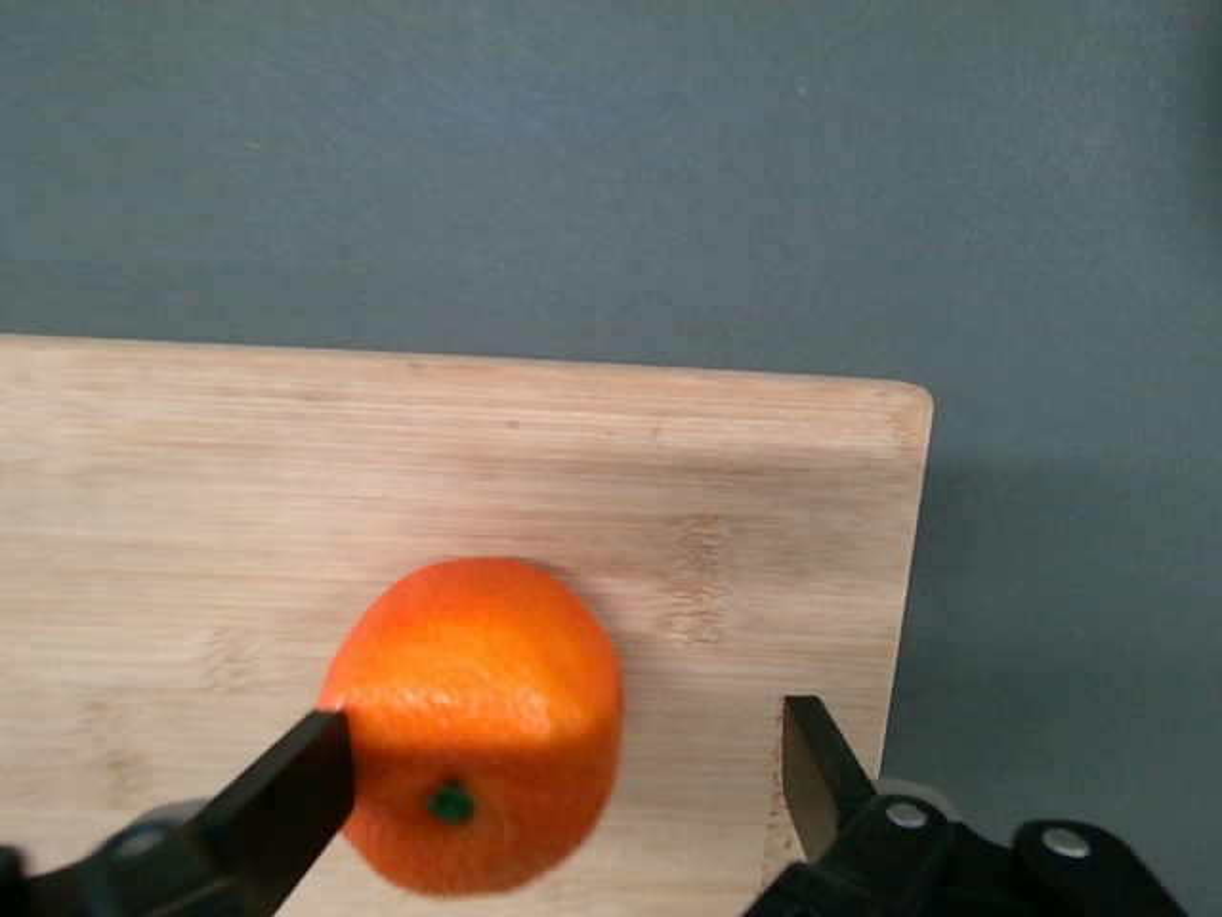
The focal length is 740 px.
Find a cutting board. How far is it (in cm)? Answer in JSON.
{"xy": [210, 505], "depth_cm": 18.8}
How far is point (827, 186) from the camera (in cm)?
18.5
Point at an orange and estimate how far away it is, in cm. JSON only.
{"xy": [478, 686], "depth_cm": 14.7}
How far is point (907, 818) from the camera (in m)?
0.104
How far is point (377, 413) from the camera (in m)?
0.183
